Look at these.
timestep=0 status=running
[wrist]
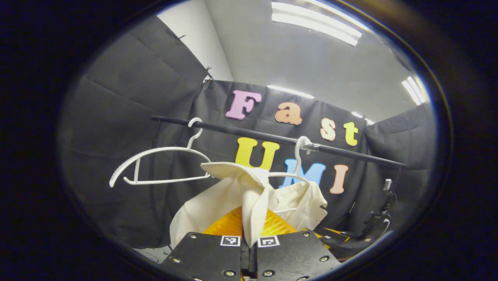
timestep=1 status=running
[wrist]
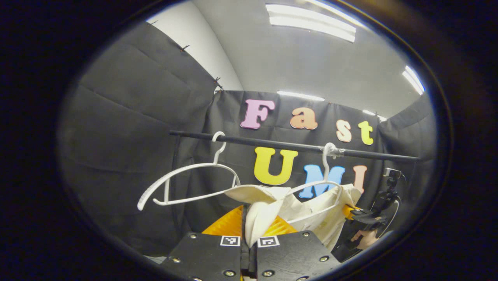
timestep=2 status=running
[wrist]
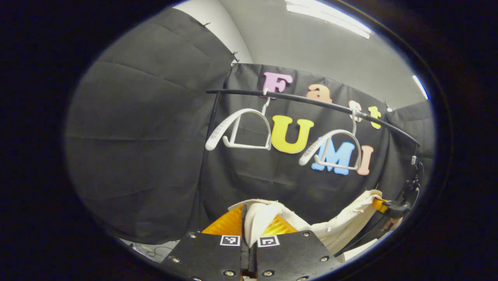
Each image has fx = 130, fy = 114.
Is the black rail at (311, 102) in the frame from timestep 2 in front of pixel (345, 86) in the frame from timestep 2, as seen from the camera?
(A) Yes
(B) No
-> A
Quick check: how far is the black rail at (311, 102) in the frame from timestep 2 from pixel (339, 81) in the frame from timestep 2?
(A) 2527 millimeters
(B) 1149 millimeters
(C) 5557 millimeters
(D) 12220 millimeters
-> B
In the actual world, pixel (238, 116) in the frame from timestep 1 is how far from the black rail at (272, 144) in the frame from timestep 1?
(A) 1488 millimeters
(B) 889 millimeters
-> B
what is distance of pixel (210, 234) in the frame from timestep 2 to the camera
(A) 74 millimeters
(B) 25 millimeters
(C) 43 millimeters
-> A
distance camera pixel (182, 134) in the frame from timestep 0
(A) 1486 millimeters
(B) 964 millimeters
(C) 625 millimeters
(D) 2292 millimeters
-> B
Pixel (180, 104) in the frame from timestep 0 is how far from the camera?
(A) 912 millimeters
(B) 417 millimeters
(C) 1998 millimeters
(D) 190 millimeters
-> A
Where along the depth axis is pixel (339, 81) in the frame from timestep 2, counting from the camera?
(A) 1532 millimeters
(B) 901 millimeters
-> B
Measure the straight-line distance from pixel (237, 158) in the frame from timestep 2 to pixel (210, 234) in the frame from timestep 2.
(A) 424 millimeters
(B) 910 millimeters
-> B
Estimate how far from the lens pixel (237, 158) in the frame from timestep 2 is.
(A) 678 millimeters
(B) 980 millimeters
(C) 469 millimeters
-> B
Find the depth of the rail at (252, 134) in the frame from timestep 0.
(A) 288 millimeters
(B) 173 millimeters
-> A
